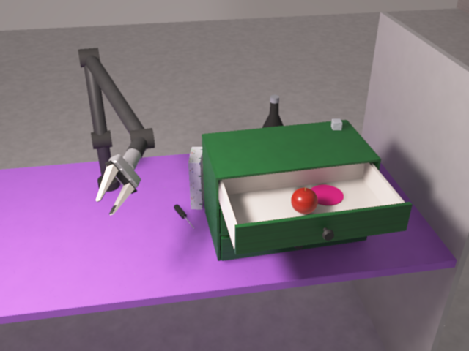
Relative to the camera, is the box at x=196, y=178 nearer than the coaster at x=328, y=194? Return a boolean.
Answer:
false
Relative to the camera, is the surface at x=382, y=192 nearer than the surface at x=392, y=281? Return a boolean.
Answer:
true
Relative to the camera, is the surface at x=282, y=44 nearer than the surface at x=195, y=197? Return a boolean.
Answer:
false
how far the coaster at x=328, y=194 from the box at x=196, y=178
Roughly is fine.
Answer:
approx. 0.4 m
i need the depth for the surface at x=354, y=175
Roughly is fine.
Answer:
approx. 1.5 m
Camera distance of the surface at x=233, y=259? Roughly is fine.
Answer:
approx. 1.5 m
